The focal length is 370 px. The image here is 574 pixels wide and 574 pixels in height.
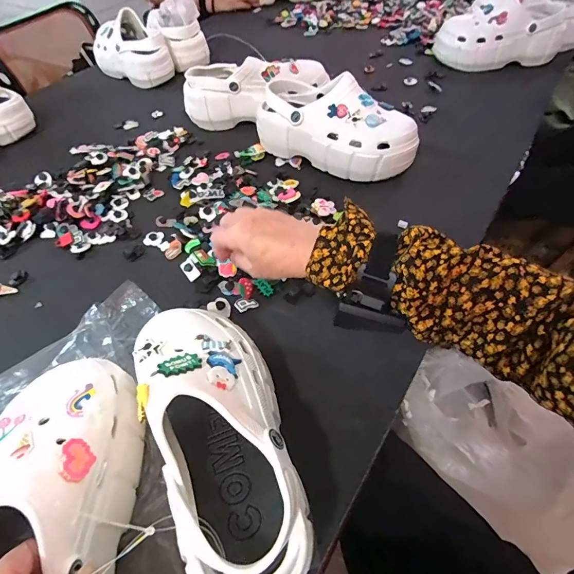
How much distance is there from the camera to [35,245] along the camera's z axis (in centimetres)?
51.3

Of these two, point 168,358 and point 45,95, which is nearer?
point 168,358

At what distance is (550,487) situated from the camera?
2.336 ft

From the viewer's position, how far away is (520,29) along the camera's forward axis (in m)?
0.765

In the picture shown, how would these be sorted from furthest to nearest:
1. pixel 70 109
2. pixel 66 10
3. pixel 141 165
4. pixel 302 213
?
pixel 66 10
pixel 70 109
pixel 141 165
pixel 302 213

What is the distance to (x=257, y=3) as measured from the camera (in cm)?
117.2

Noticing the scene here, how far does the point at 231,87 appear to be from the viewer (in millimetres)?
643

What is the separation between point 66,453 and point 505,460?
826mm

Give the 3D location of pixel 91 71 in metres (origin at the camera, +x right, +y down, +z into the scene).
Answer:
(-0.496, -0.546, 0.928)

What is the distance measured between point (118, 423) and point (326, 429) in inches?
7.33

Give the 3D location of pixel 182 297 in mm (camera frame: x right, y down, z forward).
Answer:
(-126, 13, 440)

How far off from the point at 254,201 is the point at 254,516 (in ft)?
1.329

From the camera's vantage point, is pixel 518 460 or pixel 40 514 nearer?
pixel 40 514

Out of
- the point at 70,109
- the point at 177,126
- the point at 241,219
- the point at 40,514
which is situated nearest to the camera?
the point at 40,514

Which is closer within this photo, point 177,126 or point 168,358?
point 168,358

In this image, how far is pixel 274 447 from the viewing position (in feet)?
0.843

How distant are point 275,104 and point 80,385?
0.482m

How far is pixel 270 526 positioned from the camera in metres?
0.251

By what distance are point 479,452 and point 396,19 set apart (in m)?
1.121

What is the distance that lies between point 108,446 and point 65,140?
2.117 ft

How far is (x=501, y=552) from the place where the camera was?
488 mm

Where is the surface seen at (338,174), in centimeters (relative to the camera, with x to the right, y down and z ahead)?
(8.0, -17.5, 57.0)

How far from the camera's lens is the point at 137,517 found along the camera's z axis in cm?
29.8
